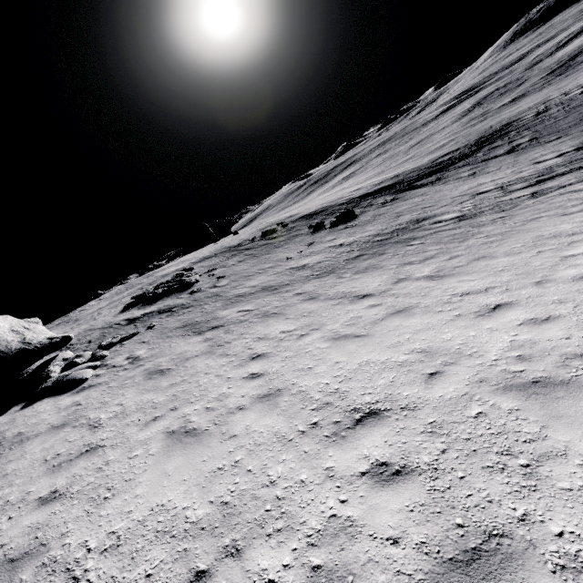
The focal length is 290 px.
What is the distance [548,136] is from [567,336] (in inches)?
1018

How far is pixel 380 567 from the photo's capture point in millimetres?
2652

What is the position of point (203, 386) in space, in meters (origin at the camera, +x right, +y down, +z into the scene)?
(-2.24, 2.42, 7.42)

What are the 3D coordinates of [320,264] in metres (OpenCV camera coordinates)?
(1.60, -1.50, 16.30)

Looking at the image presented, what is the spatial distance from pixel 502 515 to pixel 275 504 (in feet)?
8.01

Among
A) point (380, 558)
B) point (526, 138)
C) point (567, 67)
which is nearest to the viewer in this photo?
point (380, 558)

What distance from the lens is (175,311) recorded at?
16031 millimetres

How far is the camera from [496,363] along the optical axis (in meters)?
4.73

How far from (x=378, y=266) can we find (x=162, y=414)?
9908 millimetres

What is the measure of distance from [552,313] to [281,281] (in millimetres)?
11237

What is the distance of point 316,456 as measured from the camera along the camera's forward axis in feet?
13.7

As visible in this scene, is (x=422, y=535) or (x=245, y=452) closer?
(x=422, y=535)

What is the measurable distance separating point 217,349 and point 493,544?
8130mm

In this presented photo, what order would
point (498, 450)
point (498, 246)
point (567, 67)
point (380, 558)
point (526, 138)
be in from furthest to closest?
point (567, 67) → point (526, 138) → point (498, 246) → point (498, 450) → point (380, 558)

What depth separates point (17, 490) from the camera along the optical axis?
18.9ft

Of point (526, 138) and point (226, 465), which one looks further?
point (526, 138)

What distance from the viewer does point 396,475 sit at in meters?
3.47

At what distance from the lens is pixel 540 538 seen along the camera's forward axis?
2.45 metres

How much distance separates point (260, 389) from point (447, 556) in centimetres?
439

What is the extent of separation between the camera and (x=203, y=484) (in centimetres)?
436

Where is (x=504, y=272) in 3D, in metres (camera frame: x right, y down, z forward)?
(5.88, -0.52, 8.05)

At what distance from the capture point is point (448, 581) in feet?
7.87

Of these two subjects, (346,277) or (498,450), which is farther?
(346,277)
